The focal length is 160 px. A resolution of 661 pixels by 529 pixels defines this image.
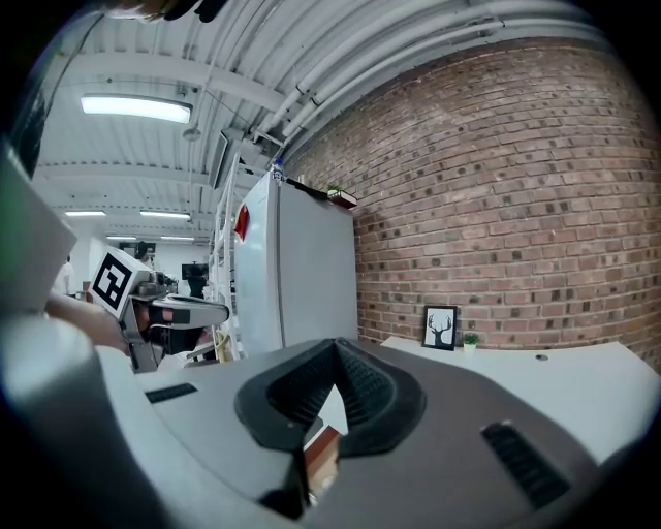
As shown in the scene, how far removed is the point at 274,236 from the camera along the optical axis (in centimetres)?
54.3

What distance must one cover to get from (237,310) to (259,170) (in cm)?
100.9

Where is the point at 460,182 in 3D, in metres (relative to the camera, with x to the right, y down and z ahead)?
(0.594, -0.380, 0.559)

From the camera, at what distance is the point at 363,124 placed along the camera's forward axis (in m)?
0.925

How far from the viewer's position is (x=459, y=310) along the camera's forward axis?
0.578 meters

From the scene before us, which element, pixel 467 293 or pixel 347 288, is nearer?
pixel 467 293

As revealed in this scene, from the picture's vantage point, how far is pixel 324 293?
2.361 ft

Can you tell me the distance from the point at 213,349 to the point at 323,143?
2.280 metres

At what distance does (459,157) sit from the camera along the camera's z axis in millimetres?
544

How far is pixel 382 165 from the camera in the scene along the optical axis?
33.10 inches

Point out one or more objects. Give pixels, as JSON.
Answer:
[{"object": "fluorescent tube", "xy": [135, 106]}]

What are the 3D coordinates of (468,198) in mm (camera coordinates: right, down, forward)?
(611, -293, 542)

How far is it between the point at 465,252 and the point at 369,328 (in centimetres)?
66.9

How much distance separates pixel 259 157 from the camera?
1596 mm

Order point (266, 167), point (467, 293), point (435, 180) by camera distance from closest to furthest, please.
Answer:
point (467, 293)
point (435, 180)
point (266, 167)

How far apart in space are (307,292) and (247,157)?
1.915 meters

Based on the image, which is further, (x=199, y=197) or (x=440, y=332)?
(x=199, y=197)

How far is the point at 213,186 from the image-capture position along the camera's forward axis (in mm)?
2079
